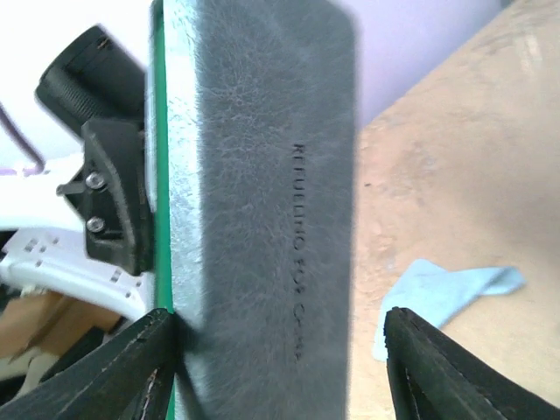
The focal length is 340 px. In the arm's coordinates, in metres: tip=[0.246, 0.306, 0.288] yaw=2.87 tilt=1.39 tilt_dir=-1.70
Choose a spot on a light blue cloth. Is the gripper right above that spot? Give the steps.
Light blue cloth: at (430, 290)
Where the gripper would land: (282, 327)
Gap right in the picture ≈ -0.005 m (measured in the arm's xy plane; from this camera angle, the point appears right of the landing spot)
Gap up in the picture ≈ 0.185 m
Picture right, in the arm's axes = (cos(yaw), sin(yaw)) = (cos(2.87), sin(2.87)) = (-0.963, 0.268)
Picture up, in the arm's axes = (-sin(yaw), cos(yaw)) = (-0.268, -0.963)
Move = gap right * picture right + gap up * picture up = -0.005 * (-0.963, 0.268) + 0.185 * (-0.268, -0.963) = (-0.045, -0.179) m
Target = tip + move = (0.246, 0.306) + (-0.045, -0.179) = (0.201, 0.127) m
Distance to move = sqrt((-0.045)^2 + (-0.179)^2) = 0.185 m
Lined up (within 0.02 m)? 0.185 >= 0.02, so no
